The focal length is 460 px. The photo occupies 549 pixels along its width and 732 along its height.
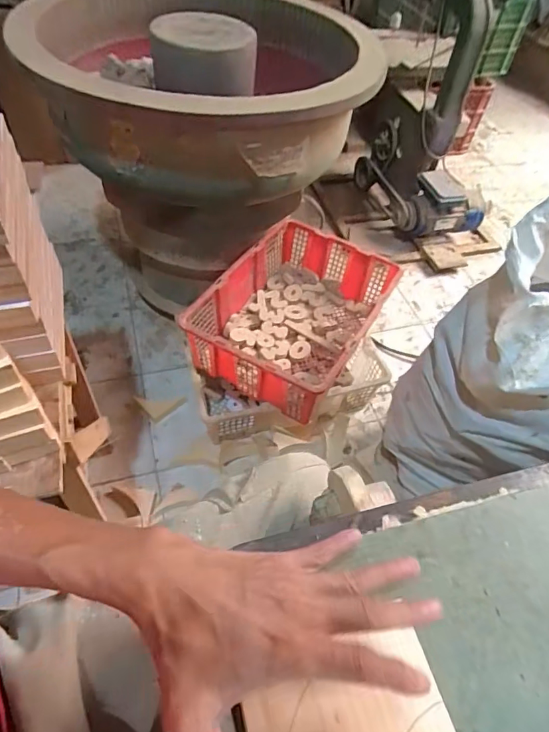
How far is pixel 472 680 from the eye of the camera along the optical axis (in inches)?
12.75

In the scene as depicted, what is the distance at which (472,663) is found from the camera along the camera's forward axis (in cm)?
33.0

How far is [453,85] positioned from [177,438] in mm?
1298

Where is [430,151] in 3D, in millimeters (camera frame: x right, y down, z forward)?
(517, -712, 1515)

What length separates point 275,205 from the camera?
1.07m

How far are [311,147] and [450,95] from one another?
76.5 cm

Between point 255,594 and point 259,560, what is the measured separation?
0.03m

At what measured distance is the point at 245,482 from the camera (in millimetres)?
494

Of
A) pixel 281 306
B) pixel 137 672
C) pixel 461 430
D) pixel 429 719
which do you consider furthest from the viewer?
pixel 281 306

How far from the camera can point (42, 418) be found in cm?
54.1

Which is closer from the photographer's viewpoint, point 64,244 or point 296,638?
point 296,638

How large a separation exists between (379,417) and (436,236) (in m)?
0.80

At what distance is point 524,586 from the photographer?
36.9 cm

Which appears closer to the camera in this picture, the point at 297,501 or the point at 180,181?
the point at 297,501

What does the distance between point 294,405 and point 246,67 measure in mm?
754

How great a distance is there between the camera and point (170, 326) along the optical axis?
4.723ft

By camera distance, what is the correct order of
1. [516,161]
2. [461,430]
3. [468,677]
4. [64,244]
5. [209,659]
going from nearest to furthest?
1. [209,659]
2. [468,677]
3. [461,430]
4. [64,244]
5. [516,161]

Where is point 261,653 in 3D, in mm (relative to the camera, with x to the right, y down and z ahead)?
(-7, 150, 242)

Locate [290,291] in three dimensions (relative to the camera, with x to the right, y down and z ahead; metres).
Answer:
(0.044, -0.203, 1.257)

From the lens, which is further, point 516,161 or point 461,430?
point 516,161

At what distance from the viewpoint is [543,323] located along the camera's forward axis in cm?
67.5

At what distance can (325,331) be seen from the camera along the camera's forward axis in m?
1.18

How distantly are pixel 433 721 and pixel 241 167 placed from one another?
0.86 meters
